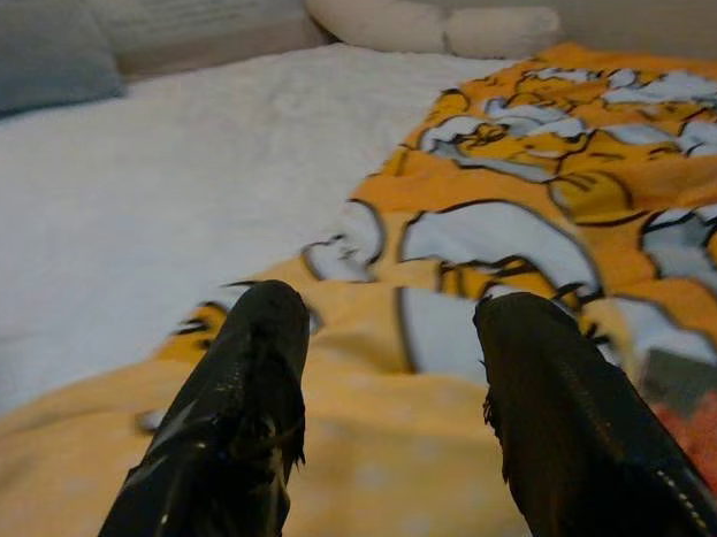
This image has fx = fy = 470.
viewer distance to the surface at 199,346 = 29.6 centimeters
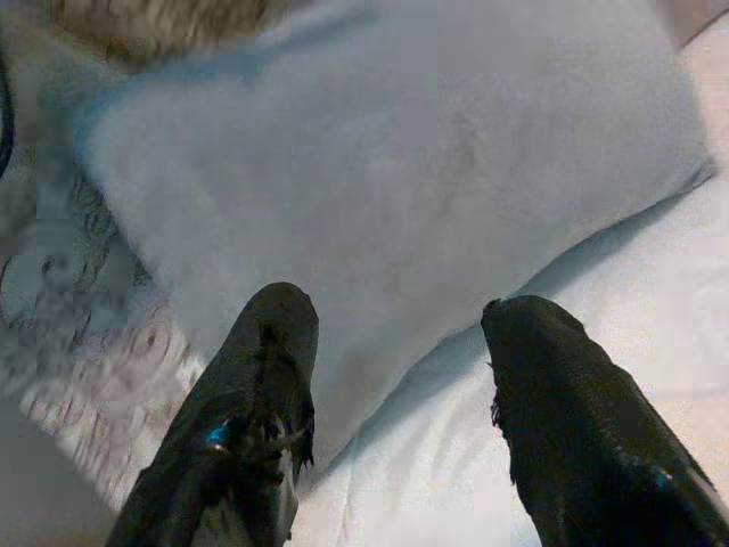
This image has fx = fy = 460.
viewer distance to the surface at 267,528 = 6.7 centimeters
